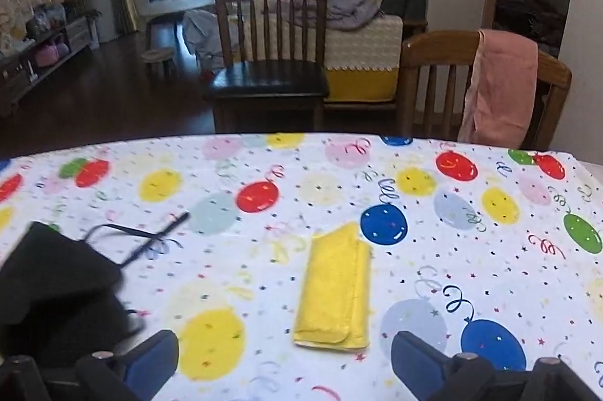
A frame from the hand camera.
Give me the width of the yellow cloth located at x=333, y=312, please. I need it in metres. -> 0.039 metres.
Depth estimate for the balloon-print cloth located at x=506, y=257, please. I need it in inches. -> 10.2 inches.
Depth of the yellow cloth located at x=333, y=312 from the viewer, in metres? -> 0.212 metres.
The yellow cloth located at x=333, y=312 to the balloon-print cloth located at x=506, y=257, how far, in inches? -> 6.0 inches.
